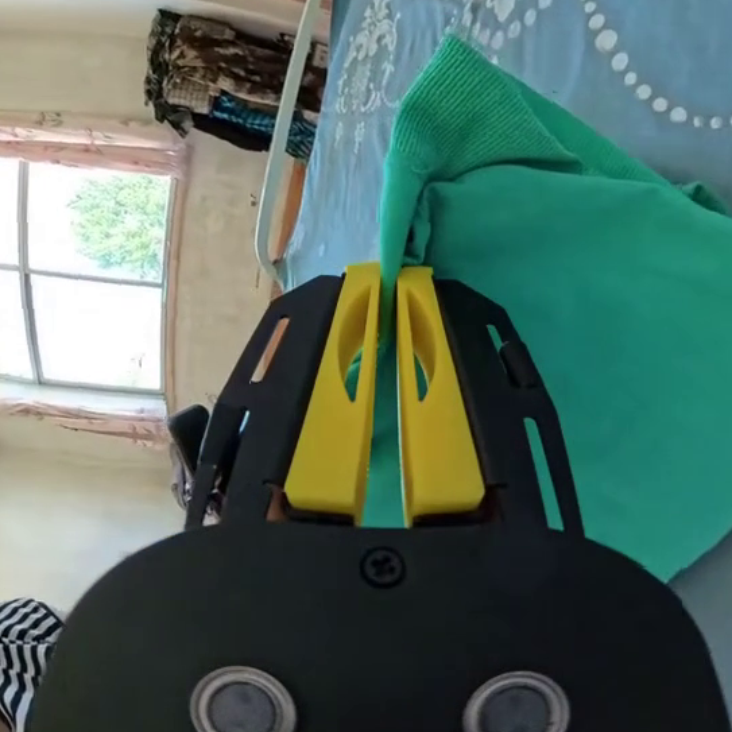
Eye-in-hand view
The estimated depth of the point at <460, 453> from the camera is 0.07 m.
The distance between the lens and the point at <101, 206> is 2.69 m.
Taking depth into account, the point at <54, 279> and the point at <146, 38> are 2.40 m apart.
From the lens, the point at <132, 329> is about 3.46 m away.
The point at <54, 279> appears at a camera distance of 2.93 m.
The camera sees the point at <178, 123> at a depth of 1.89 m.
